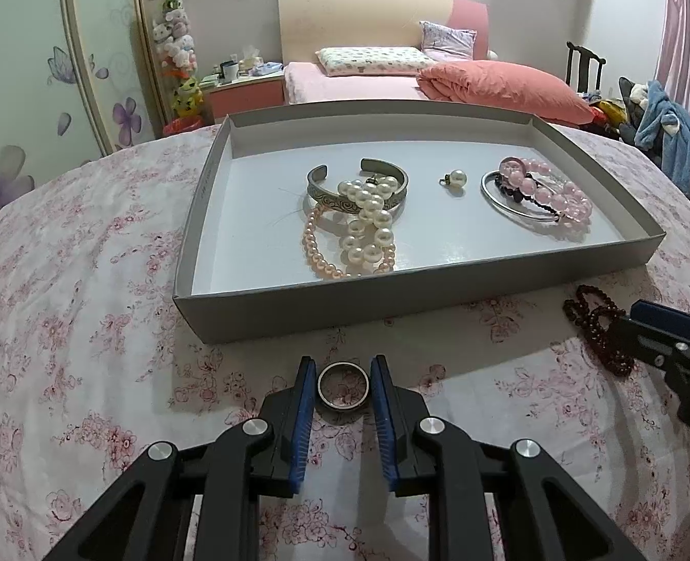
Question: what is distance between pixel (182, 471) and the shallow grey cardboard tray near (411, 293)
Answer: 10.5 centimeters.

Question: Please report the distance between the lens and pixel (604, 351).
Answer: 12.5 centimeters.

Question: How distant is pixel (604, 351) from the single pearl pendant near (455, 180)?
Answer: 15.2 centimeters.

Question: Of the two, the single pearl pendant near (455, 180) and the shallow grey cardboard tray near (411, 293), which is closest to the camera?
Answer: The shallow grey cardboard tray.

